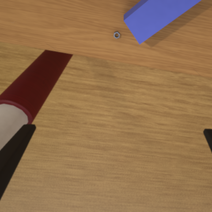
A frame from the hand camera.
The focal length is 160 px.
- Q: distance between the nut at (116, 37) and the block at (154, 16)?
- 7.5 centimeters
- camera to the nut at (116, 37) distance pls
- 26.7 centimeters
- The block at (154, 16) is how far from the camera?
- 21.0 centimeters
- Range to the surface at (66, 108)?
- 144.4 centimeters
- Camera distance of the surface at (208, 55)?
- 27.2 centimeters
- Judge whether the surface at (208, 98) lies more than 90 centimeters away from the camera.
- yes
